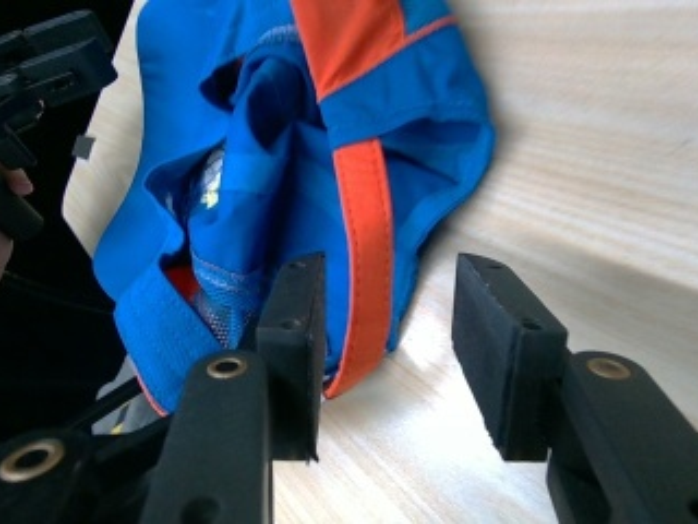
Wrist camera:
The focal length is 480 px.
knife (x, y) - no knife visible
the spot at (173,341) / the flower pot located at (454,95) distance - flower pot not visible
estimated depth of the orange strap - 136 mm
